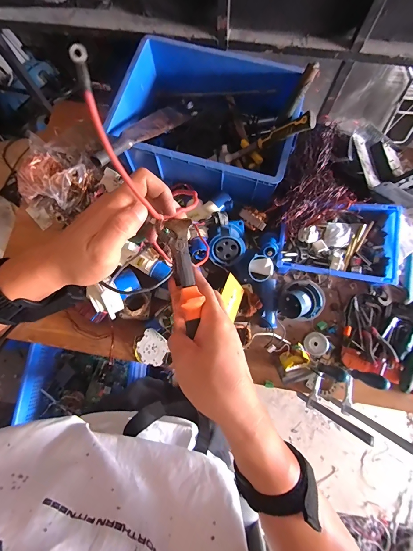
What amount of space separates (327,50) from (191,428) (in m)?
1.032

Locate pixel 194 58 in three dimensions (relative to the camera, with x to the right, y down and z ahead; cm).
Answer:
(-3.7, -64.0, 82.6)

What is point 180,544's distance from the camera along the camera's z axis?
0.993ft

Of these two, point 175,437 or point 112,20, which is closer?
point 175,437

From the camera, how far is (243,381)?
23.0cm

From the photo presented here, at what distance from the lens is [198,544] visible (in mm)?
303

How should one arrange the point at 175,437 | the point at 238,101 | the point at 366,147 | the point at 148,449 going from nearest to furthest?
the point at 148,449 → the point at 175,437 → the point at 366,147 → the point at 238,101

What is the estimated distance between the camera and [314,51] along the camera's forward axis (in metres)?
0.785

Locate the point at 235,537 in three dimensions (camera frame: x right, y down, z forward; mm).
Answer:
(31, 286, 306)

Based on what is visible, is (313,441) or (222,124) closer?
(222,124)

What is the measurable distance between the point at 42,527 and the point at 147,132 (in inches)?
30.89

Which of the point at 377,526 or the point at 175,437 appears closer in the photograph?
the point at 175,437

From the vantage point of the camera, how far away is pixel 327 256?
2.449ft

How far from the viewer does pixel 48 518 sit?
260 mm

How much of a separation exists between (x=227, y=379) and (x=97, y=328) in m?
0.617

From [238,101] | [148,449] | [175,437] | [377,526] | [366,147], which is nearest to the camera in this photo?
[148,449]

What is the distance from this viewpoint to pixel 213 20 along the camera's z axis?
75.7cm

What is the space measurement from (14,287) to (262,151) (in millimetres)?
751

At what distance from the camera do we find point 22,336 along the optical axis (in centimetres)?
81.4

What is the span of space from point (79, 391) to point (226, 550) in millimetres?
1122

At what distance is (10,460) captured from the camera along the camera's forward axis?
32.5 centimetres

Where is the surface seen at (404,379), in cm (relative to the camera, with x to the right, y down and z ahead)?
(51.6, 27.1, 73.0)

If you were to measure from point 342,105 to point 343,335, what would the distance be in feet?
3.224
